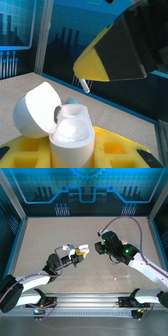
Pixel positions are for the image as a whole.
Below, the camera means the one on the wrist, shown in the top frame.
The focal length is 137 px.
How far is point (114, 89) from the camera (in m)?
0.710
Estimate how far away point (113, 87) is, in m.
0.707
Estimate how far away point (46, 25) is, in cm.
78.4
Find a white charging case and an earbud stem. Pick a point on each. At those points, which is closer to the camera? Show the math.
White charging case: pixel (72, 140), depth ≈ 5.8 cm
Earbud stem: pixel (84, 85), depth ≈ 15.4 cm
Depths: 5.8 < 15.4
Answer: white charging case
